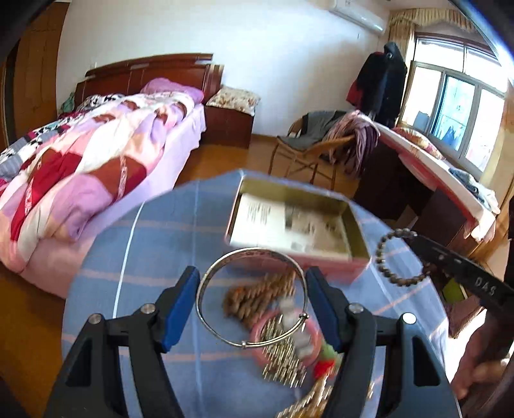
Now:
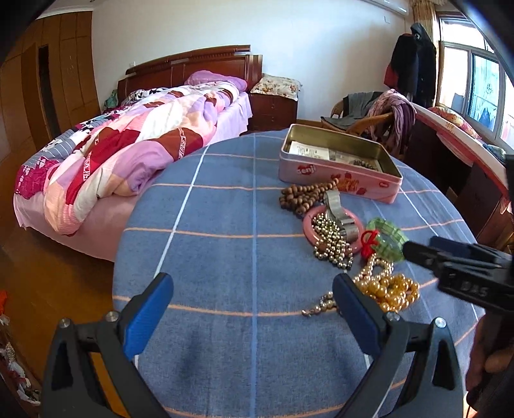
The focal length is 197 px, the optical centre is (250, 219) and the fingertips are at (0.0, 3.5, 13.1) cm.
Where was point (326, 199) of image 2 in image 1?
[278, 304]
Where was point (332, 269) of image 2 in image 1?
[282, 390]
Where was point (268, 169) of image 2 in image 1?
[211, 246]
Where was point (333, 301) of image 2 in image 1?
out of view
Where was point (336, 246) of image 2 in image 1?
[288, 368]
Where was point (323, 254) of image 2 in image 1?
[273, 378]
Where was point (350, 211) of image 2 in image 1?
[306, 311]
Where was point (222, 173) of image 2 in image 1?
[157, 253]
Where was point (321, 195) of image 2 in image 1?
[272, 297]
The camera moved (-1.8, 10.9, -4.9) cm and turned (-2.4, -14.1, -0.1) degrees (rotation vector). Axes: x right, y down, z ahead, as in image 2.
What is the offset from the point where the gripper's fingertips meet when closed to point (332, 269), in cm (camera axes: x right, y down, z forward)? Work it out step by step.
Same point in image 1: (282, 390)
Lens distortion: too large to triangulate
Depth by eye: about 18.2 cm
Right of the camera: about 8.2 cm
Down from the camera: about 5.0 cm
From the fingertips = (right, down, depth) - fingertips = (8.2, 5.0, 18.2) - (0.0, 3.5, 13.1) = (8.2, 1.5, 5.1) cm
Between the fingers? no
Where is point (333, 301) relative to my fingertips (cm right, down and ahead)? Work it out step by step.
Same point in image 1: out of view, so can't triangulate
Depth by eye: about 15.1 cm
Right of the camera: about 7.2 cm
Down from the camera: about 7.2 cm
From the fingertips = (right, down, depth) - fingertips = (7.2, 7.2, 15.1) - (0.0, 3.5, 13.1) = (7.2, 3.7, 2.0) cm
Between the fingers? no
